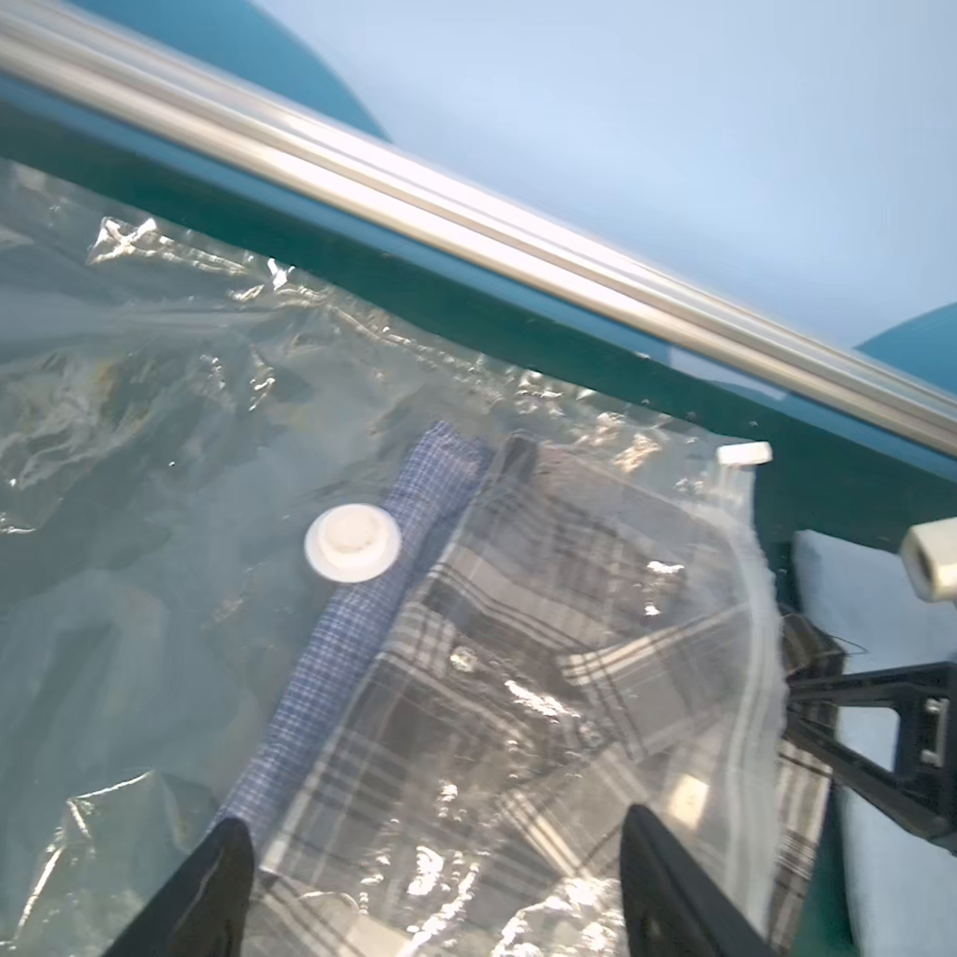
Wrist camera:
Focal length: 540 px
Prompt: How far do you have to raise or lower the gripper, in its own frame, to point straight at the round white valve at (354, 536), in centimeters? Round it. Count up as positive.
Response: -5

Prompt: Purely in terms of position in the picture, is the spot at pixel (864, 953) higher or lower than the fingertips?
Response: lower

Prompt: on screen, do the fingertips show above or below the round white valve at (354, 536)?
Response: below

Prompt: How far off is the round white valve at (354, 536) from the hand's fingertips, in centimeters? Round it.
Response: 17

